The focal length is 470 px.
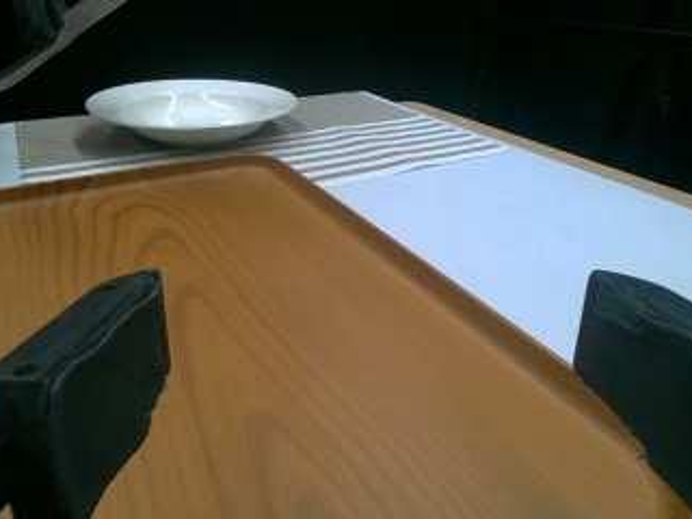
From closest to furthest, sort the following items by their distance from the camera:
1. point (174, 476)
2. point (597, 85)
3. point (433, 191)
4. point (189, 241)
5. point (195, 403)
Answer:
point (174, 476), point (195, 403), point (189, 241), point (433, 191), point (597, 85)

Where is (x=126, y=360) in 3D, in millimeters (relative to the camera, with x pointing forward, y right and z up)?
(73, -35, -16)

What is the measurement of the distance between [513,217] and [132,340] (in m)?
0.338

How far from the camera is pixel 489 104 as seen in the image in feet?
4.121

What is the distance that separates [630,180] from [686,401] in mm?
481

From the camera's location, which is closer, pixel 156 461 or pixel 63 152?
pixel 156 461

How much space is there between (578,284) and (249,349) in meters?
0.202

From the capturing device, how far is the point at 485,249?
31.9 centimetres

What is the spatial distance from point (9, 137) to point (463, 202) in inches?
17.55

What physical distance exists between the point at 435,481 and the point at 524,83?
1219 mm

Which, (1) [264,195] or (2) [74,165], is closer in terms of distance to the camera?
(1) [264,195]

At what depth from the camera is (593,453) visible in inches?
7.09

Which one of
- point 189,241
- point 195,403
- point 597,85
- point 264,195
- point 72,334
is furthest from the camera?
point 597,85

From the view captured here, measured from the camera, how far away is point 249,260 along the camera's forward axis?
0.283 metres

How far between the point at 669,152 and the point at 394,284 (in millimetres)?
1076

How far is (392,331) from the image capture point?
23.4 centimetres

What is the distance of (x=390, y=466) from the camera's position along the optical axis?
0.169 meters

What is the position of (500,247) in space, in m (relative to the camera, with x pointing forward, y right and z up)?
(0.323, 0.105, 0.008)

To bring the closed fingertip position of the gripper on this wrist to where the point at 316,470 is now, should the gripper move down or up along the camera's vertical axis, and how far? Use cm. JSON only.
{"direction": "down", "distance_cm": 6.8}

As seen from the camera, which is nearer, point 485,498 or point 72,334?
point 72,334

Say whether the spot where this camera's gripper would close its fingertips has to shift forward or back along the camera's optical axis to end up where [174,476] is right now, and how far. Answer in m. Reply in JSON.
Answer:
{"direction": "forward", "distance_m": 0.046}

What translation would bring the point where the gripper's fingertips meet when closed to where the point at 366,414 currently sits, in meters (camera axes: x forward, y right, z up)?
(0.076, 0.003, -0.056)

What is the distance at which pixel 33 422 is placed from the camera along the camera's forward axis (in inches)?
2.21

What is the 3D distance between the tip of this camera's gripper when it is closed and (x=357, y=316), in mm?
131

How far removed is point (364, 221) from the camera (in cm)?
31.2

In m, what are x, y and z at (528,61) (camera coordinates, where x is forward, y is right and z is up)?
(1.162, 0.448, 0.486)

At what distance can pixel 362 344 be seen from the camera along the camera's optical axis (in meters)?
0.224
